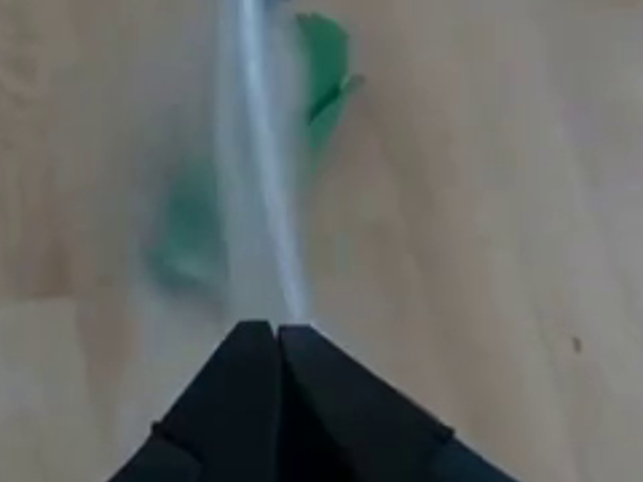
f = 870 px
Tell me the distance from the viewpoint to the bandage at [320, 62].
32 cm.
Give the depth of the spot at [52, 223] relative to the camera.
30 cm.
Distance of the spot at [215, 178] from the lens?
32 cm.
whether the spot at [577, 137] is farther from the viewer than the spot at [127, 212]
Yes.
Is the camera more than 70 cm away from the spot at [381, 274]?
No.
